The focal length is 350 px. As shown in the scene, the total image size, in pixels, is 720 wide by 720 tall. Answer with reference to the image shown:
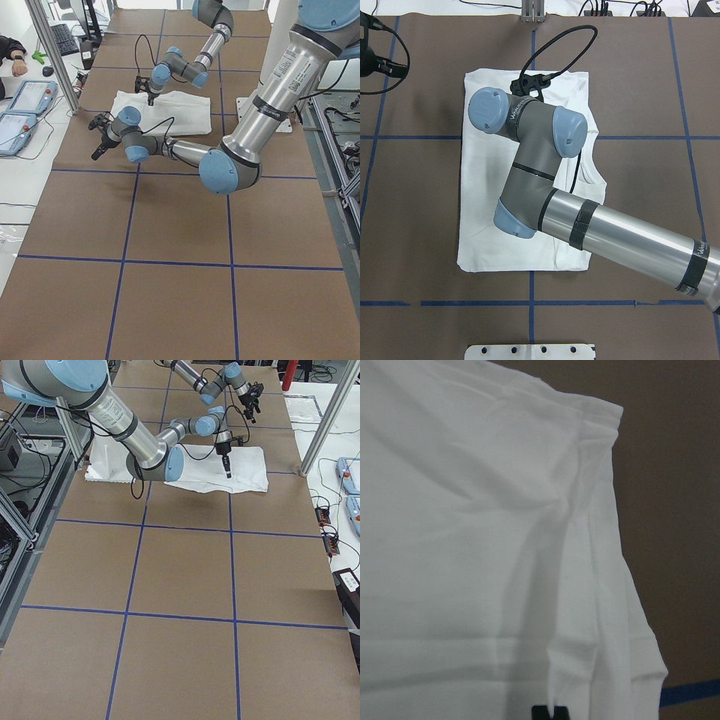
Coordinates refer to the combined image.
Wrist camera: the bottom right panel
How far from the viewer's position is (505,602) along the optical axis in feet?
0.585

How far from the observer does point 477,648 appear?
16.4 centimetres

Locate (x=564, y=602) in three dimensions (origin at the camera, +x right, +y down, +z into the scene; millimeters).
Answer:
(13, 34, 189)

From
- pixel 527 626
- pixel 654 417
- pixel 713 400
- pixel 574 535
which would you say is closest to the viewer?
pixel 527 626

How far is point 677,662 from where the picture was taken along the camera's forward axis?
22.7 cm

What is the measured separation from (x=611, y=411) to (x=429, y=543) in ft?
0.594

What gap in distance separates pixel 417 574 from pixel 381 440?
0.233 ft

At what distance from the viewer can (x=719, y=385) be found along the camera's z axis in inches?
14.72

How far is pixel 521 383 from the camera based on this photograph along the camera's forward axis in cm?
23.1

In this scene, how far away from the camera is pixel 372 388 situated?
0.176 meters

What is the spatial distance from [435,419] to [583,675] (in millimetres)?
160

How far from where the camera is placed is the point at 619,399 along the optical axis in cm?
28.0

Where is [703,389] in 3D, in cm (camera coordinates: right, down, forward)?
(16.2, -15.1, 35.4)

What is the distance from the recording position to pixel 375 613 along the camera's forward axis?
0.146 meters

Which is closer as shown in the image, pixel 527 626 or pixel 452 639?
pixel 452 639

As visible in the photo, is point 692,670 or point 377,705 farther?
point 692,670

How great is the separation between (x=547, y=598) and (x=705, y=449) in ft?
0.752
